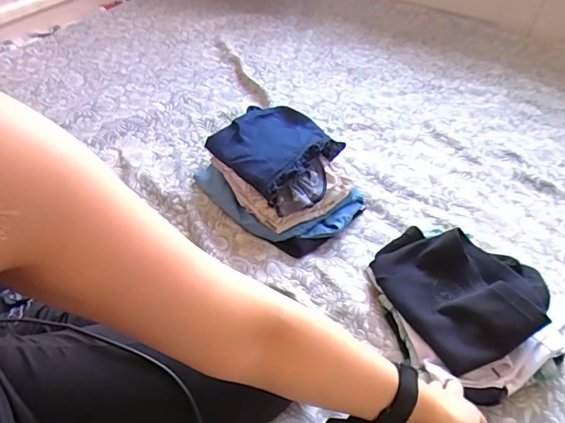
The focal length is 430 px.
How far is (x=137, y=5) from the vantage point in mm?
1357

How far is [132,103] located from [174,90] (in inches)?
4.19

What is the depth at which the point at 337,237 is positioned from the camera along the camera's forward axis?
764 mm

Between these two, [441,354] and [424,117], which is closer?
[441,354]

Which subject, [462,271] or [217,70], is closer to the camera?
[462,271]

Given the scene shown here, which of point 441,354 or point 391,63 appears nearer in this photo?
point 441,354

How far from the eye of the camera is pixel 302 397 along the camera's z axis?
0.38 meters

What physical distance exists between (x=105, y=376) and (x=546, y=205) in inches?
31.06

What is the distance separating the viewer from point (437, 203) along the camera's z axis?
81.0 cm

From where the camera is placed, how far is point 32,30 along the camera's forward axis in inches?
46.25

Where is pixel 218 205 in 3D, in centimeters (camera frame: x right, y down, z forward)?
(-11.8, -1.0, 79.6)

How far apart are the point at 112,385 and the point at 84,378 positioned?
3.0 centimetres

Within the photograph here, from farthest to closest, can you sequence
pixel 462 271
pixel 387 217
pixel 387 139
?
pixel 387 139, pixel 387 217, pixel 462 271

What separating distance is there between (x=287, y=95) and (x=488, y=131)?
46.5 cm

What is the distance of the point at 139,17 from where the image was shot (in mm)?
1300

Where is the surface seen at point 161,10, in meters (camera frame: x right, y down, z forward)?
(-0.375, -0.623, 1.341)

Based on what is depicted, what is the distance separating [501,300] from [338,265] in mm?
246

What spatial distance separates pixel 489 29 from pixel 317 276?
38.80 inches

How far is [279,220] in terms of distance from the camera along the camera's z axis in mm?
713

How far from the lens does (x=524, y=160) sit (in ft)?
2.89

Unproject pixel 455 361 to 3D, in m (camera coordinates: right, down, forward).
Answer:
(0.225, 0.194, 0.560)

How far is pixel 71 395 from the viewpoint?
0.45m

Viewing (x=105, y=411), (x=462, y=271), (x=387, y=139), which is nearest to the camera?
(x=105, y=411)
